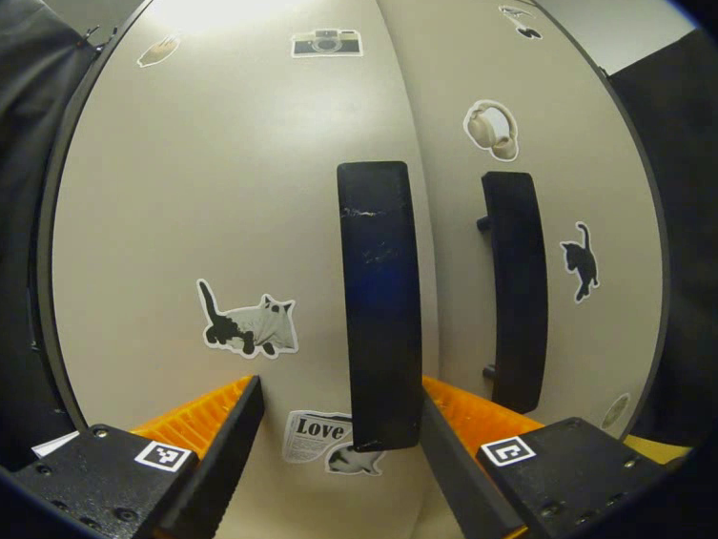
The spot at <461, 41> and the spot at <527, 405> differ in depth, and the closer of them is the spot at <527, 405>.
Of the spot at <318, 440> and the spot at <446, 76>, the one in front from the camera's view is the spot at <318, 440>.
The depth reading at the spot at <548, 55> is 182mm.
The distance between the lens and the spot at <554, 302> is 165mm.
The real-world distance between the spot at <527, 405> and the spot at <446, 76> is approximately 239mm.
